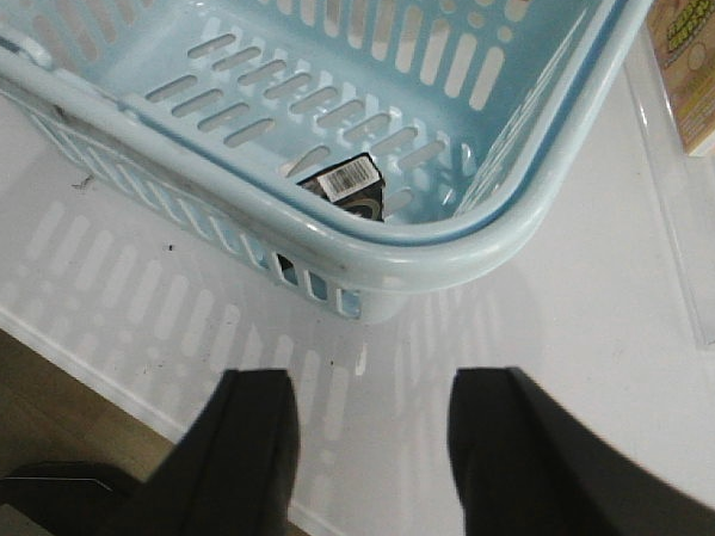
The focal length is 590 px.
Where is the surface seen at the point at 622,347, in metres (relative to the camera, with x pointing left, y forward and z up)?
(-0.166, 0.371, -0.050)

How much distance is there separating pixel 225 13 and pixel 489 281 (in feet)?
0.918

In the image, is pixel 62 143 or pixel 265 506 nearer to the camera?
pixel 265 506

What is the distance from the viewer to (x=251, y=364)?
0.354 metres

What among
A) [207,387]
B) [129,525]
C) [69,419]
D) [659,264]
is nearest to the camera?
[129,525]

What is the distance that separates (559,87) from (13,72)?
19.1cm

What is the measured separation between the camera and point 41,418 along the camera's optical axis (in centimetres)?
103.4

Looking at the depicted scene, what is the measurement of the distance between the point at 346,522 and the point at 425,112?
0.271m

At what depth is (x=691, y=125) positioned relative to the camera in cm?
41.5

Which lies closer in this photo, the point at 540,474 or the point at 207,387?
the point at 540,474

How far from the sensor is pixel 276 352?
1.170 ft

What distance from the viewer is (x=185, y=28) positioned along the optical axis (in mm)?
438

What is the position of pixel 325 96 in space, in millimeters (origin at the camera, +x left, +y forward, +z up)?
(23, 422, 124)

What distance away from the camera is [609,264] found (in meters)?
0.392

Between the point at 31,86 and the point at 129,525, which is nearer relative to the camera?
the point at 129,525

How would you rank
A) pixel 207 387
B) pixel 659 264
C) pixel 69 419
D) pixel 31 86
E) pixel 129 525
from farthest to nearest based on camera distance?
1. pixel 69 419
2. pixel 659 264
3. pixel 207 387
4. pixel 31 86
5. pixel 129 525

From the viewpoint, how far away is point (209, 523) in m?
0.072

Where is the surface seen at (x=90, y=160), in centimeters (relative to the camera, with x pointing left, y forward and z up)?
(16.0, 35.3, 6.4)

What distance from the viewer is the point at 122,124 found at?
0.196 meters

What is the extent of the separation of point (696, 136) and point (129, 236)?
38.9 centimetres

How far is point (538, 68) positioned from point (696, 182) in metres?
0.177

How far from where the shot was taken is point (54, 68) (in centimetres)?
21.4

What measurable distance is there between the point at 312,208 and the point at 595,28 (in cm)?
13.4
